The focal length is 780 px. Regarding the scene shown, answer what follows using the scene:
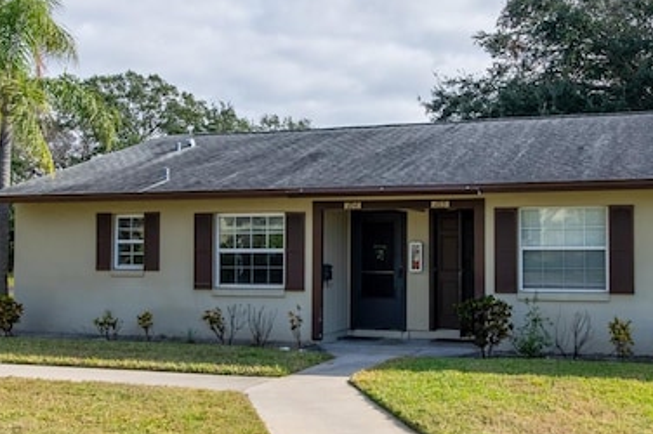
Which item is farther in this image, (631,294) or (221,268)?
(221,268)

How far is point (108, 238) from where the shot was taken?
14.5 metres

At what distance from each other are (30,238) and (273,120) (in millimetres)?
39719

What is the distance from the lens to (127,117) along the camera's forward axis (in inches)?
1660

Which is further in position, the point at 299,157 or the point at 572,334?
the point at 299,157

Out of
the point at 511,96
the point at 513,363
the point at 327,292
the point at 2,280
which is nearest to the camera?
the point at 513,363

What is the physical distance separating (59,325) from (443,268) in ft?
23.4

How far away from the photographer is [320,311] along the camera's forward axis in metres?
13.0

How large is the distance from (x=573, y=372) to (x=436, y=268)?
14.5 feet

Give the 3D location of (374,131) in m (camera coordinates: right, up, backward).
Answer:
(1.00, 1.79, -16.25)

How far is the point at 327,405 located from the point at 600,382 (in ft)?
10.3

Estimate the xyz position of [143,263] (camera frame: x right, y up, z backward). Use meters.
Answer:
(-3.20, -0.81, -14.27)

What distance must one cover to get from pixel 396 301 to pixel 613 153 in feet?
15.0

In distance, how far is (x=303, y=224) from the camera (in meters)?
13.1

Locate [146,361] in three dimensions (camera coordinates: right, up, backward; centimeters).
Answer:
(-242, -197, -1100)

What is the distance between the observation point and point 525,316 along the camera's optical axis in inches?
459

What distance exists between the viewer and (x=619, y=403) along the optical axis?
7502mm

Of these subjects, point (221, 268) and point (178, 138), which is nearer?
point (221, 268)

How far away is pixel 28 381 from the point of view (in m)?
9.78

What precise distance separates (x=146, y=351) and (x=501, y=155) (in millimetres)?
6430

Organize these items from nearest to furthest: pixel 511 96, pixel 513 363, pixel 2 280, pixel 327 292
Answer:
1. pixel 513 363
2. pixel 327 292
3. pixel 2 280
4. pixel 511 96

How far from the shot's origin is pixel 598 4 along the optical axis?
2648cm

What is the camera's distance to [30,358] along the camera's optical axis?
11.5 m
